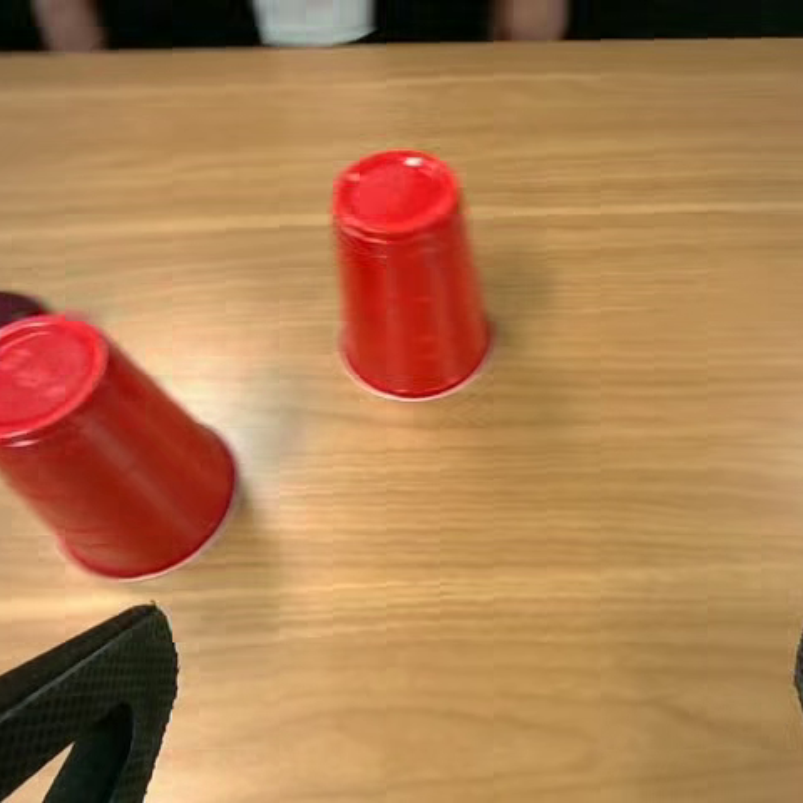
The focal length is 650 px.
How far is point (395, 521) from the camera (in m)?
0.345
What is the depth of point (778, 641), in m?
0.310
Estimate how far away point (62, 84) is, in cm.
56.9
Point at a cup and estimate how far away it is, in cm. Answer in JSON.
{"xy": [131, 480], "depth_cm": 28.6}
